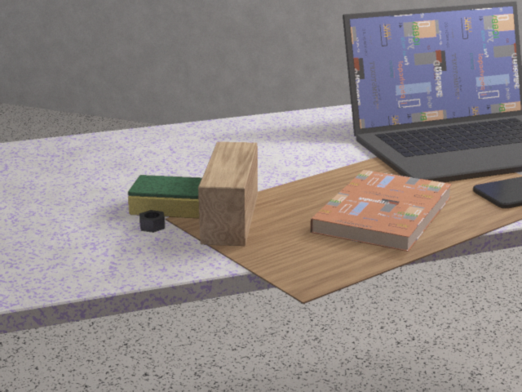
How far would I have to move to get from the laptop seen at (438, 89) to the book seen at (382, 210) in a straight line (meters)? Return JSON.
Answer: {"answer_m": 0.42}
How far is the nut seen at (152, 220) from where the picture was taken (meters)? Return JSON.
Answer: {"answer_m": 1.22}
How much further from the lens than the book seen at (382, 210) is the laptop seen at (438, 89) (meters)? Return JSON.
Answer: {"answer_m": 0.35}
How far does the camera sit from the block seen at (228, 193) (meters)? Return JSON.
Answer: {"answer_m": 1.16}
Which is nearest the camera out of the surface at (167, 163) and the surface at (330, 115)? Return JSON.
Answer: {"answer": "surface at (167, 163)"}
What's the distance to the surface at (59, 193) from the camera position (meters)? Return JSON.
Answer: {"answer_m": 1.36}
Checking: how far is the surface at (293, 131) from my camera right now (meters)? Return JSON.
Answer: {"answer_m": 1.60}
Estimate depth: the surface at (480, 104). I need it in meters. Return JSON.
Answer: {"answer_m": 1.61}
